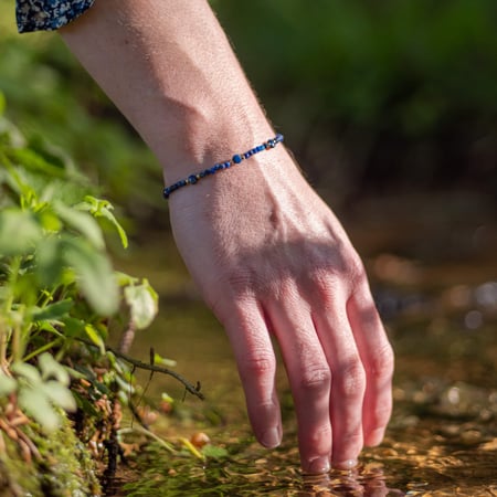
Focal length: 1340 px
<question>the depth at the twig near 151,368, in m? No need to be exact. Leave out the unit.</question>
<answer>0.64</answer>
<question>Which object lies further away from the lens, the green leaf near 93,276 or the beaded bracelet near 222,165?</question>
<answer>beaded bracelet</answer>
